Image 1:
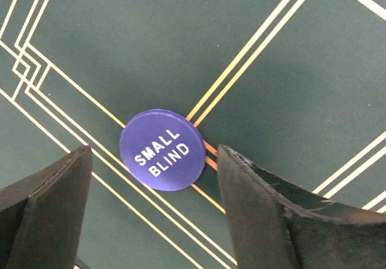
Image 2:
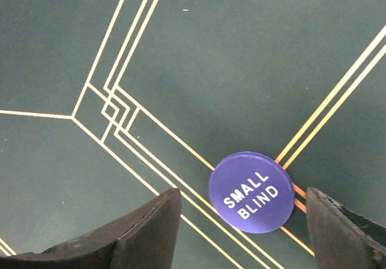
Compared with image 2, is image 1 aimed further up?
no
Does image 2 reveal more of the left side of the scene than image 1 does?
yes
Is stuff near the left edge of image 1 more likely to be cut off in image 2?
no
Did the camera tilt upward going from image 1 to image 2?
yes
